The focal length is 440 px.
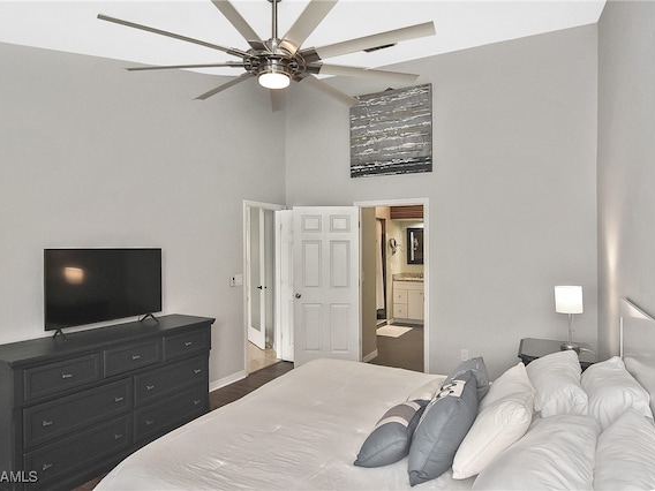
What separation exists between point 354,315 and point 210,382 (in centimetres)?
178

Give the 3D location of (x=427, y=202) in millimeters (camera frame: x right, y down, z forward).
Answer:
(1099, -477, 4817)

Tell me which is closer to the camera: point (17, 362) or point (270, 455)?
point (270, 455)

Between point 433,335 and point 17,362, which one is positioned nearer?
point 17,362

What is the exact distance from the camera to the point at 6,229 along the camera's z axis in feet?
10.1

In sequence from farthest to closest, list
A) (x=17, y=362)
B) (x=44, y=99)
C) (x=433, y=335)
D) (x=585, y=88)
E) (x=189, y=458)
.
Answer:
1. (x=433, y=335)
2. (x=585, y=88)
3. (x=44, y=99)
4. (x=17, y=362)
5. (x=189, y=458)

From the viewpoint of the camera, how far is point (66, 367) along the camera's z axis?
2879mm

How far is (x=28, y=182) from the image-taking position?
3224mm

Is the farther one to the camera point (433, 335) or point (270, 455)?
point (433, 335)

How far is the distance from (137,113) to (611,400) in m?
4.10

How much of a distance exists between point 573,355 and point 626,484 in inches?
57.3

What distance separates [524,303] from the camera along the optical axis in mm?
4309

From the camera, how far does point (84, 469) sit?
295 centimetres

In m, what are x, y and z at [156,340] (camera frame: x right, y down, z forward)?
(-1.37, 0.76, 3.49)

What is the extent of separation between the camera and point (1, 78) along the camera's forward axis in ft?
10.2

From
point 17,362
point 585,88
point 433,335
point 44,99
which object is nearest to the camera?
point 17,362

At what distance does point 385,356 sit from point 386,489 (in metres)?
4.49

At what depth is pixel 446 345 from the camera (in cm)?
469

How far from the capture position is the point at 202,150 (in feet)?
15.1

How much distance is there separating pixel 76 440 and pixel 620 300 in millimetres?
3643

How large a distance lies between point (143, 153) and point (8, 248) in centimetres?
141

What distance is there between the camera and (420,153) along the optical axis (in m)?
4.84

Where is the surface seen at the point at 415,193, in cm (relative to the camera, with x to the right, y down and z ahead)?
(99, -59, 488)
